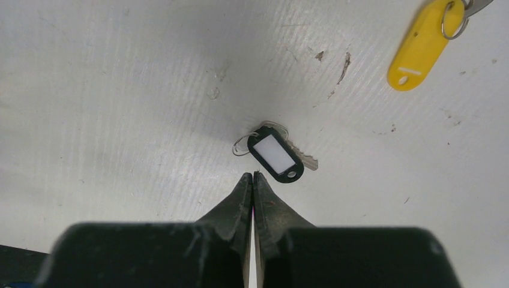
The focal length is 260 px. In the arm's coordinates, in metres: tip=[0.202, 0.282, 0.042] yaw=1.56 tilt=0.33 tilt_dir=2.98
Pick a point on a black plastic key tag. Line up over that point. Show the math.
Black plastic key tag: pixel (269, 148)
Going straight down, the gripper lands at: (251, 156)
Error right in the image ~ 0.012 m
Error up in the image ~ 0.005 m
Image right, in the arm's axes = (cos(yaw), sin(yaw)) = (cos(1.56), sin(1.56)) = (0.011, 1.000)
Image up, in the arm's axes = (-sin(yaw), cos(yaw)) = (-1.000, 0.011)
Move = error right * image right + error up * image up = 0.012 * (0.011, 1.000) + 0.005 * (-1.000, 0.011) = (-0.005, 0.012) m
Goal = tip + move = (0.202, 0.282) + (-0.005, 0.012) = (0.197, 0.294) m
Distance to move = sqrt((-0.005)**2 + 0.012**2) = 0.013 m
Lined up to begin with (within 0.02 m)? 0.013 < 0.02, so yes
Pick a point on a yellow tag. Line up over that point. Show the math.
Yellow tag: pixel (425, 43)
Going straight down, the gripper lands at: (251, 156)
Error right in the image ~ 0.091 m
Error up in the image ~ 0.069 m
Image right, in the arm's axes = (cos(yaw), sin(yaw)) = (cos(1.56), sin(1.56)) = (0.011, 1.000)
Image up, in the arm's axes = (-sin(yaw), cos(yaw)) = (-1.000, 0.011)
Move = error right * image right + error up * image up = 0.091 * (0.011, 1.000) + 0.069 * (-1.000, 0.011) = (-0.068, 0.092) m
Goal = tip + move = (0.202, 0.282) + (-0.068, 0.092) = (0.134, 0.374) m
Distance to move = sqrt((-0.068)**2 + 0.092**2) = 0.114 m
Lined up to begin with (within 0.02 m)? 0.114 >= 0.02, so no
